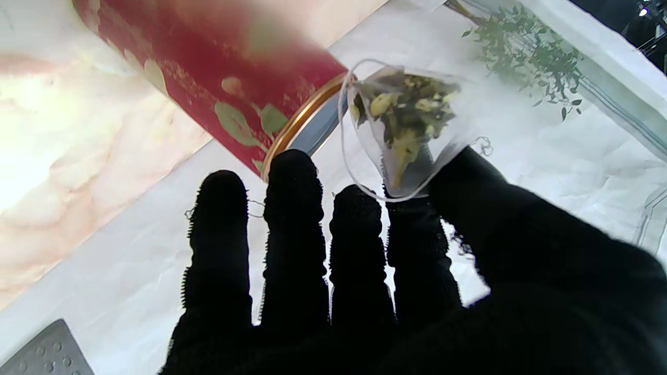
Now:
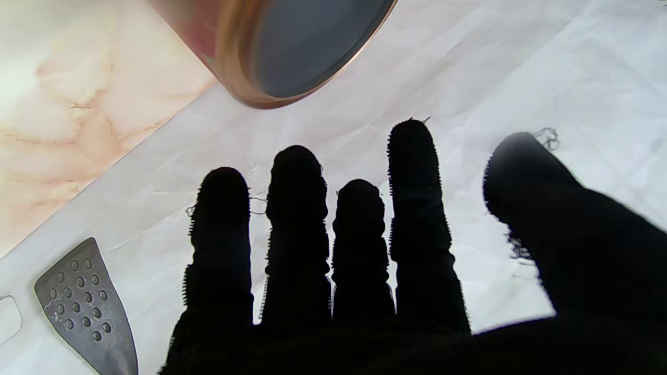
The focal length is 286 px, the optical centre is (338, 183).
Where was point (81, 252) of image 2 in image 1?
[48, 336]
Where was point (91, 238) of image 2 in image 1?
[60, 320]
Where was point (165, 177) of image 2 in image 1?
[140, 248]
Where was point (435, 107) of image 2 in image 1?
[366, 168]
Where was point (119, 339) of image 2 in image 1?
out of view
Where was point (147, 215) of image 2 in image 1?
[122, 287]
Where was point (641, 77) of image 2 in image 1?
[497, 137]
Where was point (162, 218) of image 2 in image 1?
[140, 287]
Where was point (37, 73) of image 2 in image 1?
[51, 167]
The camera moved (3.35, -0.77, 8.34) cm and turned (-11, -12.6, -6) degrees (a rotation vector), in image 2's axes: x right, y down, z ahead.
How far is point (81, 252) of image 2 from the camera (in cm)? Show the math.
In image 1: (48, 336)
Lens distortion: too large to triangulate
Depth by eye ~ 32.9 cm
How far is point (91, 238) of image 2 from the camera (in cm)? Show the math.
In image 1: (60, 320)
Lens distortion: too large to triangulate
Depth by eye ~ 33.2 cm
